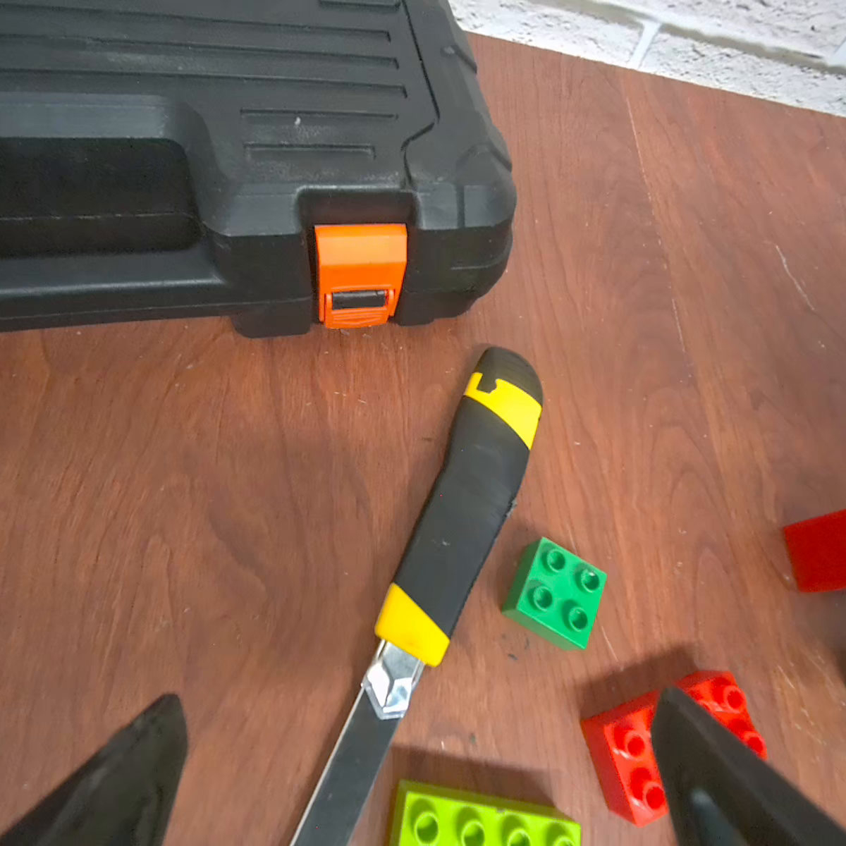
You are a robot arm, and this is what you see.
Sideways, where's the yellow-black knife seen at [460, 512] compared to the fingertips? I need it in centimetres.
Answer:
1.5cm right, approximately.
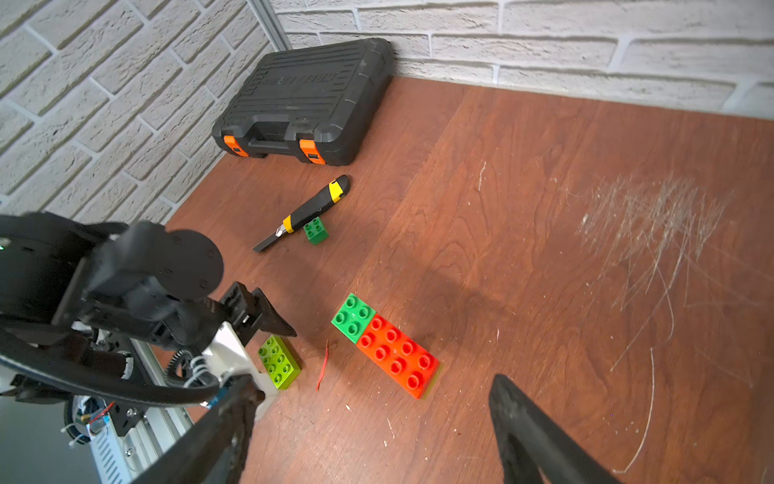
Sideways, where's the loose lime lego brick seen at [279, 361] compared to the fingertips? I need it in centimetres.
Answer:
13.1cm left, approximately.
